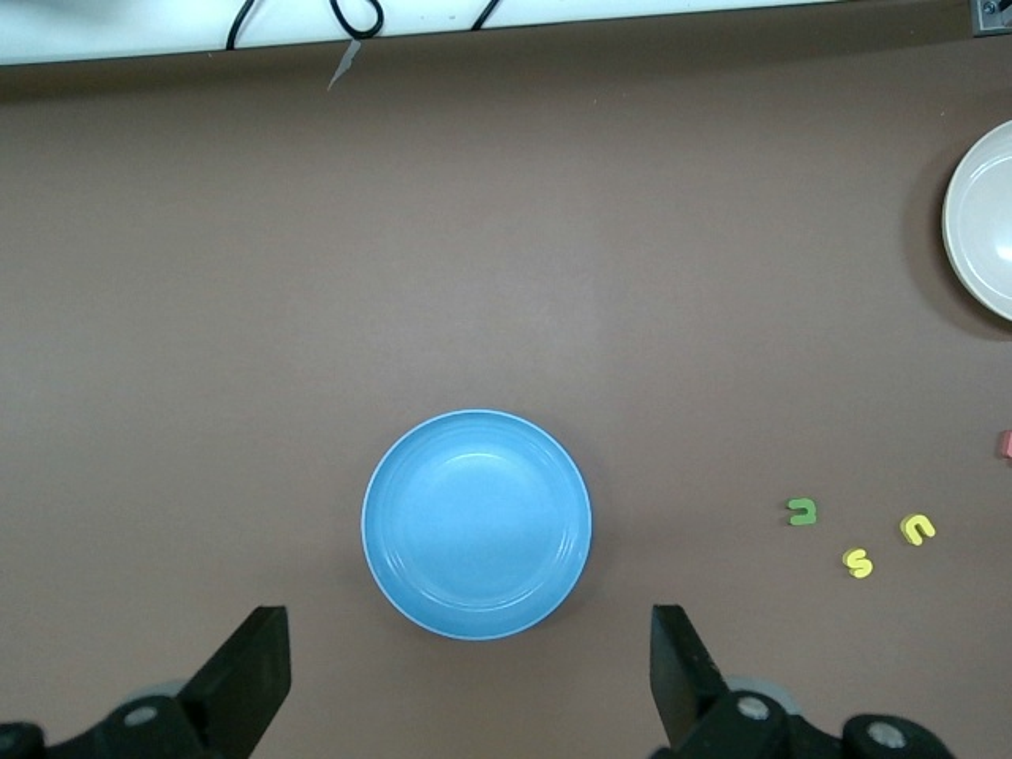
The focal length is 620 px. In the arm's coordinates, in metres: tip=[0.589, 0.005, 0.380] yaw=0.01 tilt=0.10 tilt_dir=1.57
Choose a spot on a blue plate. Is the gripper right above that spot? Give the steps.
Blue plate: at (478, 525)
Going straight down, the gripper lands at: (500, 462)
Offset right in the picture ≈ -0.021 m
Offset up in the picture ≈ -0.056 m
Picture right, in the arm's axes = (cos(yaw), sin(yaw)) = (cos(0.01), sin(0.01)) = (1.000, 0.010)
Picture up, in the arm's axes = (-sin(yaw), cos(yaw)) = (-0.010, 1.000)
Move = offset right * picture right + offset up * picture up = -0.021 * (1.000, 0.010) + (-0.056) * (-0.010, 1.000) = (-0.020, -0.056) m
New position = tip + move = (0.589, 0.005) + (-0.020, -0.056) = (0.569, -0.051) m
Length of the move = sqrt((-0.020)^2 + (-0.056)^2) = 0.059 m
Lined up (within 0.02 m)? 0.059 >= 0.02, so no
